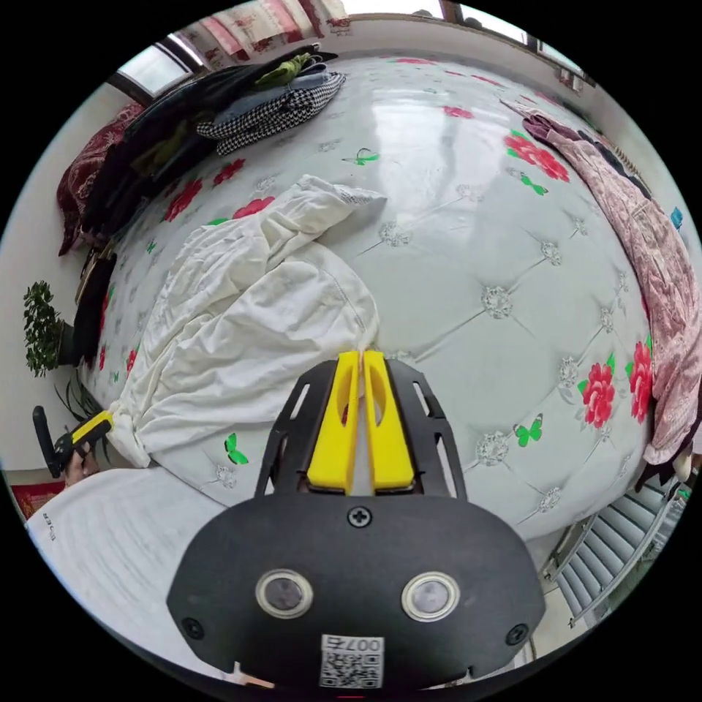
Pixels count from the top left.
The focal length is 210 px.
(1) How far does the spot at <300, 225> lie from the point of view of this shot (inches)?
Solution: About 7.2 inches from the camera.
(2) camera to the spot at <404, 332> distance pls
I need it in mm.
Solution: The spot at <404, 332> sits about 175 millimeters away.
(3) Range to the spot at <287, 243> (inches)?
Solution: The depth is 7.5 inches.
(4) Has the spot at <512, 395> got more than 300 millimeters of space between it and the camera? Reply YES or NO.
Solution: NO.
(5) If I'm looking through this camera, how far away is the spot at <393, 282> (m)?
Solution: The depth is 0.180 meters.
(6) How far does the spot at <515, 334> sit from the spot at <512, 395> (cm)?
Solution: That's roughly 5.6 centimeters.
